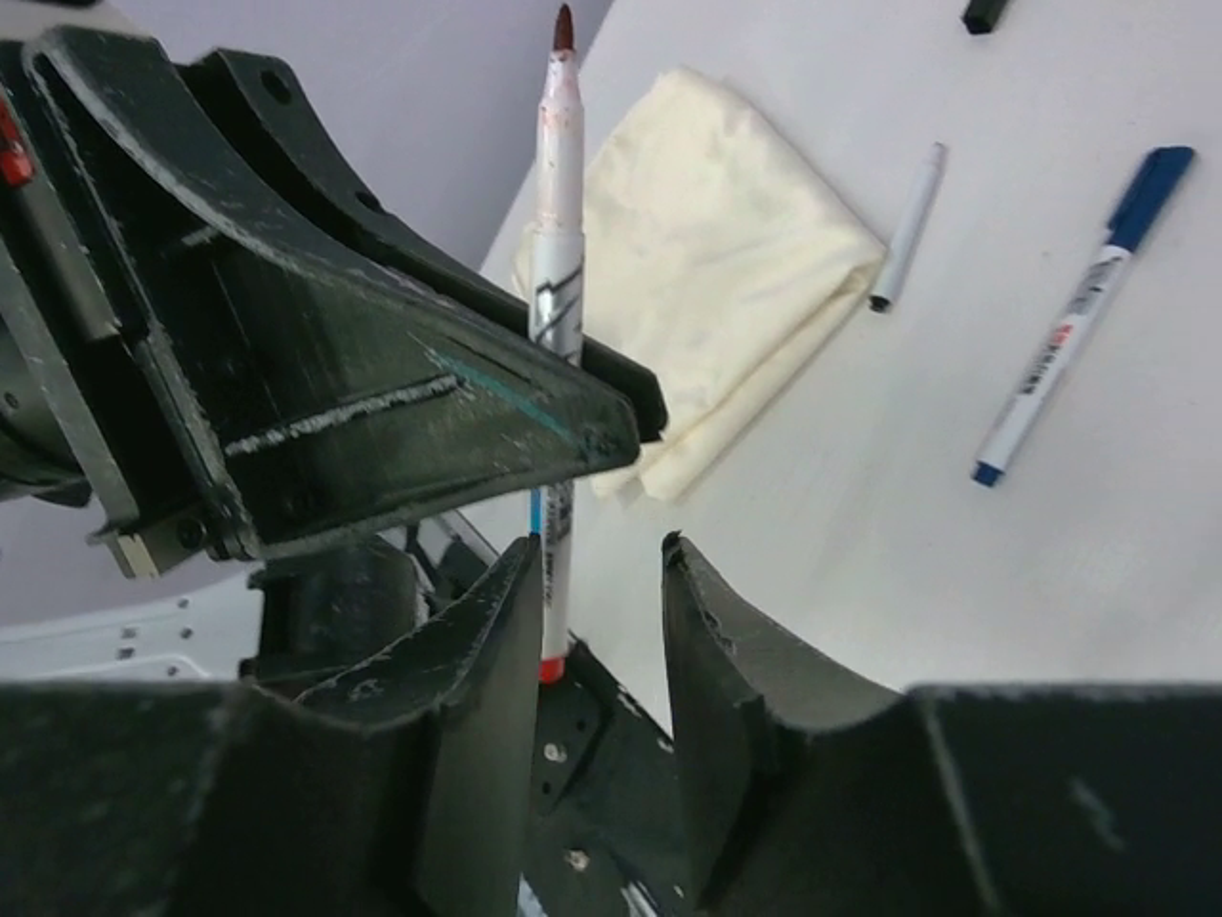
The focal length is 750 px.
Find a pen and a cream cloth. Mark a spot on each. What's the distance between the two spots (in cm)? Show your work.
Pen: pixel (1165, 167), depth ~ 26.8 cm
Cream cloth: pixel (728, 262), depth ~ 40.7 cm
Offset in the image plane ~ 13.7 cm
Depth offset = 40.7 - 26.8 = 13.9 cm
Distance = sqrt(offset in the image plane**2 + depth offset**2) = sqrt(13.7**2 + 13.9**2) = 19.5 cm
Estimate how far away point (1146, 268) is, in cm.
27.2
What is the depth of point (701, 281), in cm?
41.7
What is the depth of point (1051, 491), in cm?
27.3
